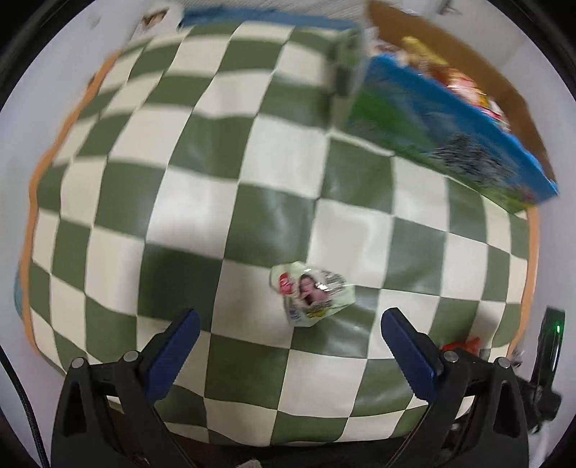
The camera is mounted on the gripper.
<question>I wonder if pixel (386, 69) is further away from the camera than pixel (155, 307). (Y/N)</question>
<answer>N</answer>
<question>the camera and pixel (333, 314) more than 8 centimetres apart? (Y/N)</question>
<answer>Y</answer>
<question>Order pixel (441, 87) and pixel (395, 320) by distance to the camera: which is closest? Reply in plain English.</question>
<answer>In the comparison between pixel (441, 87) and pixel (395, 320), the closer to the camera is pixel (395, 320).</answer>
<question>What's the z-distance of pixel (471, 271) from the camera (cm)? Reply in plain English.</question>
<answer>The z-distance from the camera to pixel (471, 271) is 19.7 centimetres.</answer>
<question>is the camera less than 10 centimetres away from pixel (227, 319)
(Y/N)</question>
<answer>N</answer>
